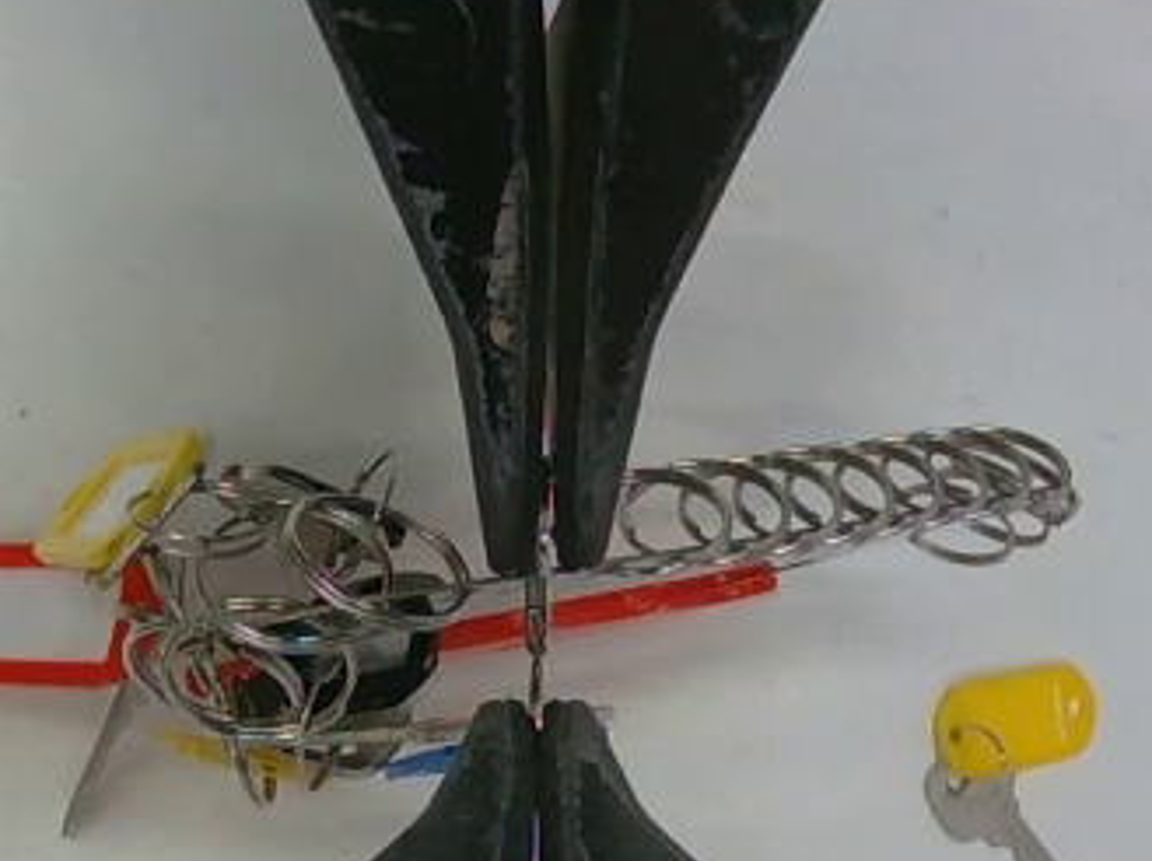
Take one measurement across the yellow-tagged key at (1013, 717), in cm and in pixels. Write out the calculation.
Physical size: about 2.2 cm
Edges: (1003, 674), (1026, 769)
Size in the image = sqrt((1026 - 1003)^2 + (769 - 674)^2) = 98 px
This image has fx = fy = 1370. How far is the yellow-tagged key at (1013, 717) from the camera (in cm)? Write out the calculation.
Distance from the camera = focal length * physical size / size in the image = 1370 * 2.2 / 98 = 30.8 cm
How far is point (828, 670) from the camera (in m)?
0.291
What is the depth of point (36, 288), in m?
0.223
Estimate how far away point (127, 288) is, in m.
0.230
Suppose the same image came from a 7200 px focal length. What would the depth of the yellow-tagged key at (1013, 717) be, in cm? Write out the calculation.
Distance from the camera = focal length * physical size / size in the image = 7200 * 2.2 / 98 = 161.6 cm
